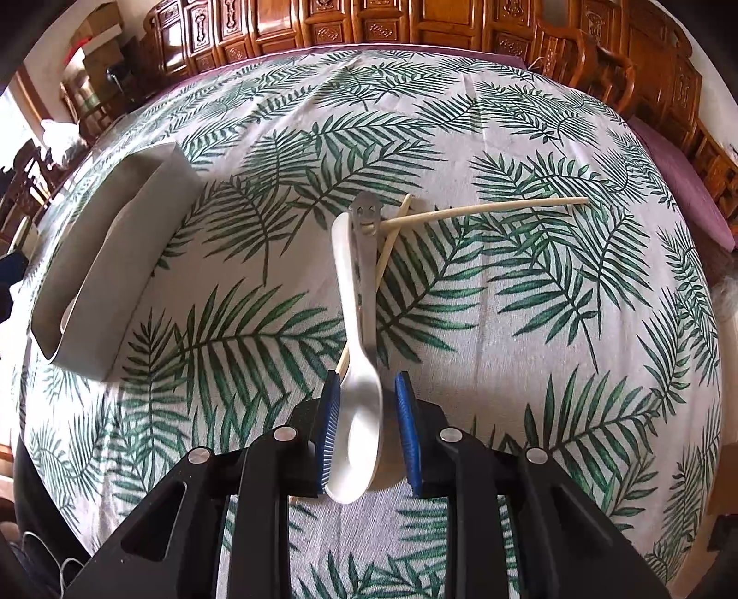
Q: Has the surface at (x=316, y=261) got more than 3 inches of space between it and the camera? True or false?
A: True
Q: Has the surface at (x=132, y=231) got more than 10 inches of space between it and the camera? True or false?
A: False
Q: Has the surface at (x=223, y=362) got more than 10 inches of space between it and the camera? True or false?
A: False
Q: Has the surface at (x=412, y=525) got more than 9.7 inches of space between it and the camera? True or false?
A: False
Q: Has the surface at (x=354, y=276) got more than 4 inches of space between it and the camera? True or false?
A: True
Q: Has the surface at (x=194, y=434) got more than 2 inches of space between it and the camera? True or false?
A: True
